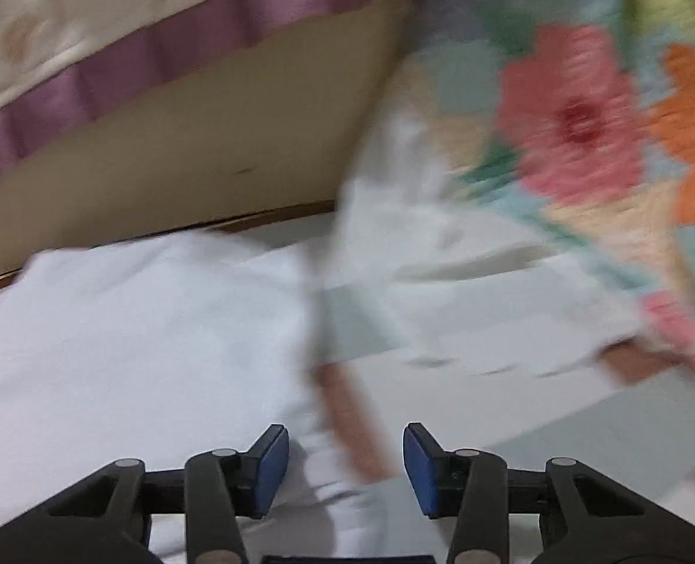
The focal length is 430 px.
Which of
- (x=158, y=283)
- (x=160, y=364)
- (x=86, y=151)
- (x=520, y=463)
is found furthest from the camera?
(x=86, y=151)

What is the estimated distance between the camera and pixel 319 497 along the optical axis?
0.497ft

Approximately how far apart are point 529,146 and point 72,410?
36.7cm

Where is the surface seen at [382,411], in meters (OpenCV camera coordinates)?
(0.016, 0.059, 0.194)

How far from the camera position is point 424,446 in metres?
0.11

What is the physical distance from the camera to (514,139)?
33.0cm

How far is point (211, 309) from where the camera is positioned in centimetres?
21.3

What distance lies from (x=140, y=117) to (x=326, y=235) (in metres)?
0.16

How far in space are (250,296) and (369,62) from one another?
0.685 feet

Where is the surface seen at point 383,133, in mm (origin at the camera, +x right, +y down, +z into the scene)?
(27, -114, 323)

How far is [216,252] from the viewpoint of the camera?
0.25 meters

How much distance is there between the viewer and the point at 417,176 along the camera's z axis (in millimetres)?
327

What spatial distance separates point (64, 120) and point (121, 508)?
11.21 inches

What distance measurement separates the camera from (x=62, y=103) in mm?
237

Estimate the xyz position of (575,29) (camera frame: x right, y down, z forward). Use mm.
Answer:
(177, -208, 274)

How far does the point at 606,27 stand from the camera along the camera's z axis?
271 millimetres

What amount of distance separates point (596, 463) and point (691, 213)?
0.813ft

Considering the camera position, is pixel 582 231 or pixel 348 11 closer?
pixel 348 11

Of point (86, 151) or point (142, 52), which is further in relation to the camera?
point (86, 151)

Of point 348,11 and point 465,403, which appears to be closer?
point 465,403

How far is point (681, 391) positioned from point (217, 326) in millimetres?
265

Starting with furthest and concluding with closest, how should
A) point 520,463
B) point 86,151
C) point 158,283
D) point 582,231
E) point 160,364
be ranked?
1. point 582,231
2. point 86,151
3. point 158,283
4. point 160,364
5. point 520,463

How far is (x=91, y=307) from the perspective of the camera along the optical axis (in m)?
0.23
